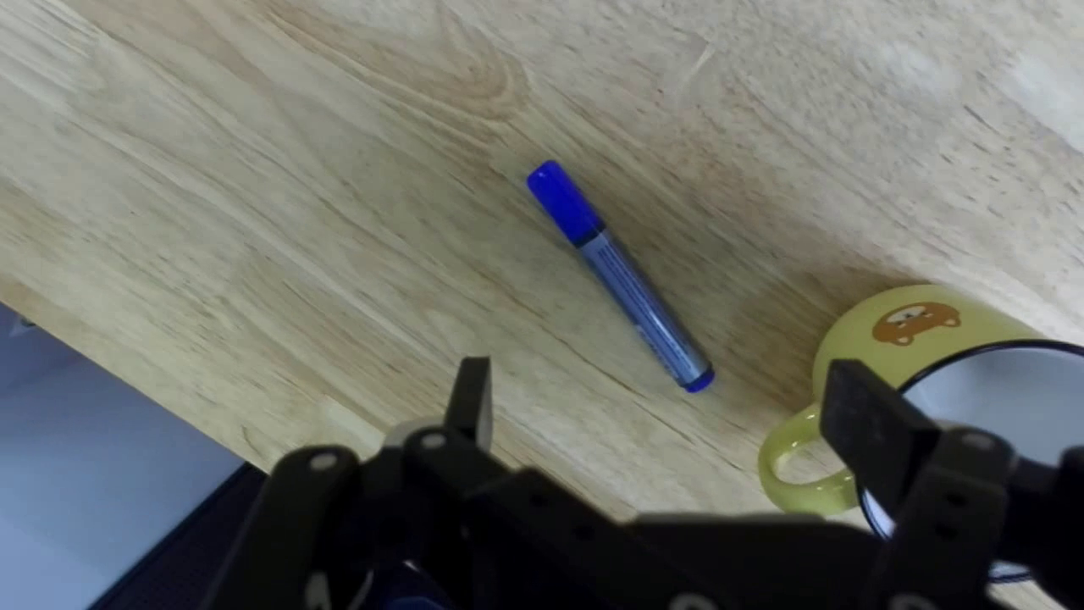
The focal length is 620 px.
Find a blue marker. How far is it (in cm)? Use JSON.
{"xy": [624, 278], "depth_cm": 28.0}
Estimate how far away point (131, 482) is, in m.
0.898
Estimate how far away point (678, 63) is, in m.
0.264
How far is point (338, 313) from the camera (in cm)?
32.5
